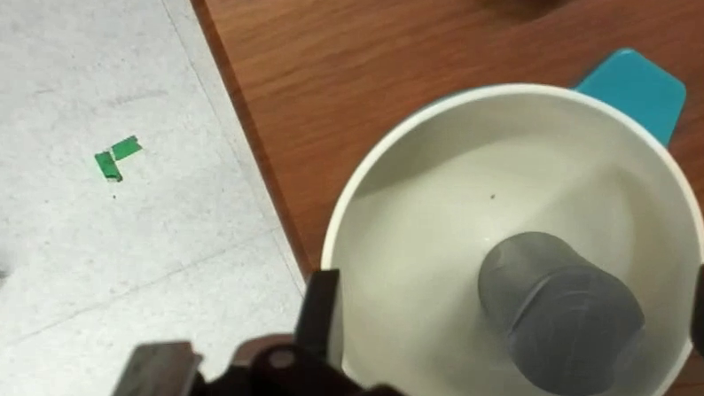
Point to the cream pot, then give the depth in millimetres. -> <404, 256>, 255 mm
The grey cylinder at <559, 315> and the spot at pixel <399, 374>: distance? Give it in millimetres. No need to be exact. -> 74 mm
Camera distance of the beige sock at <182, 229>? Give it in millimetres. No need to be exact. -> no beige sock in this image
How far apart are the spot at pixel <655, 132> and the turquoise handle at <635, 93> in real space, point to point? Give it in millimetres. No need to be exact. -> 14 mm
